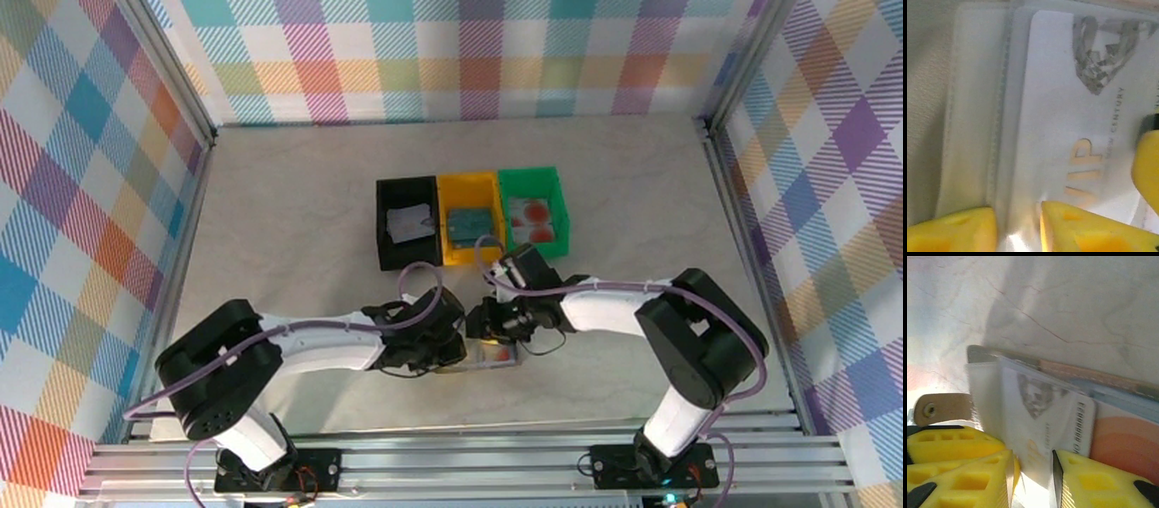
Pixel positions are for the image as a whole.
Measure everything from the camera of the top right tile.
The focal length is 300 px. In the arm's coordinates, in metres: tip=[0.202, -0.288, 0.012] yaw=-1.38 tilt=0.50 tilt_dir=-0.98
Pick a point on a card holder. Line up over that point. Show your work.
Card holder: at (914, 95)
Spot straight below the gripper: (1012, 217)
Error right in the image ≈ -0.025 m
Error up in the image ≈ 0.043 m
Image right, in the arm's axes = (cos(yaw), sin(yaw)) = (cos(-1.38), sin(-1.38)) = (0.190, -0.982)
Image up, in the arm's axes = (-sin(yaw), cos(yaw)) = (0.982, 0.190)
Move = error right * image right + error up * image up = -0.025 * (0.190, -0.982) + 0.043 * (0.982, 0.190) = (0.037, 0.033) m
New position = tip + move = (0.202, -0.288) + (0.037, 0.033) = (0.239, -0.255) m
Length of the move = sqrt(0.037^2 + 0.033^2) = 0.050 m
Already lined up (within 0.02 m)? 0.050 >= 0.02, so no
